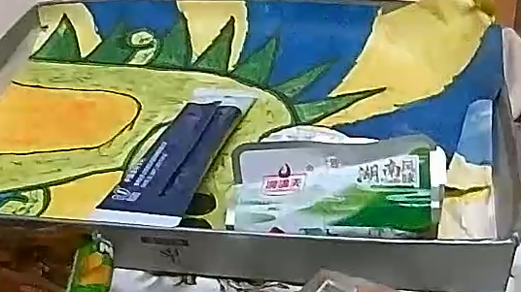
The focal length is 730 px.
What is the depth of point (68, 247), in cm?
31.4
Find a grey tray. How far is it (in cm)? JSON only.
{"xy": [318, 257], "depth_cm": 32.7}
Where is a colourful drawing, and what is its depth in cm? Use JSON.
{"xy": [97, 100], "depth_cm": 49.8}
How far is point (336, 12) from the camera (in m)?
0.502
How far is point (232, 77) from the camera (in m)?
0.495
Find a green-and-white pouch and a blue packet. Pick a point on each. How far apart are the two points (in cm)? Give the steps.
Green-and-white pouch: pixel (335, 192), depth ≈ 32.5 cm
Blue packet: pixel (180, 168), depth ≈ 38.3 cm
Offset in the image plane ≈ 7.3 cm
Depth offset = 38.3 - 32.5 = 5.8 cm
Total distance = sqrt(offset in the image plane^2 + depth offset^2) = sqrt(7.3^2 + 5.8^2) = 9.3 cm
